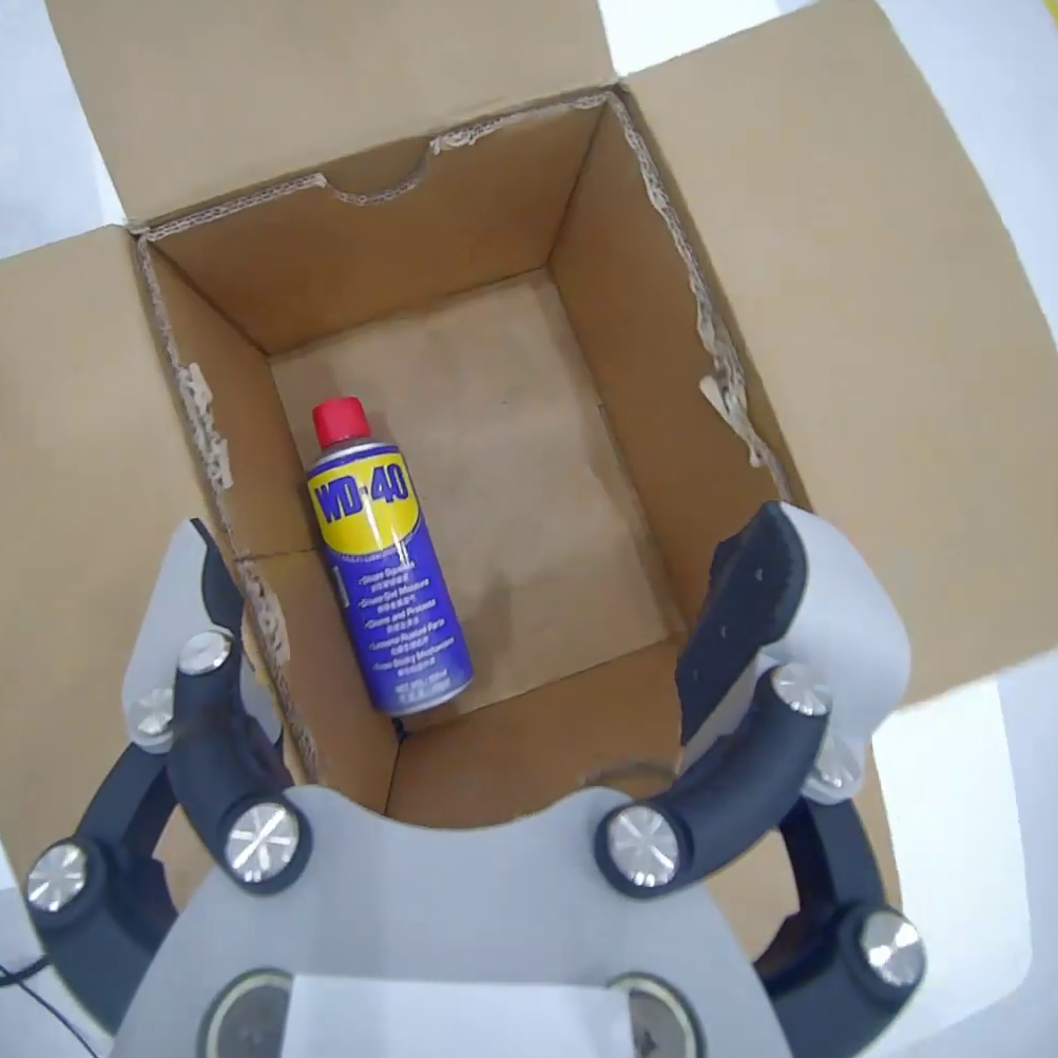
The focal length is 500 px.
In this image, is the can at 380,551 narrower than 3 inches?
Yes

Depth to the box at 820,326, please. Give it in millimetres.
208 millimetres

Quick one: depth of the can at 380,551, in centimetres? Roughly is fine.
29 centimetres

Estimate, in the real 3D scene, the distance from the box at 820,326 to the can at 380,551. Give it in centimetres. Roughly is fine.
24 centimetres

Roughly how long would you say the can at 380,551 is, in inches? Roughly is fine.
8 inches

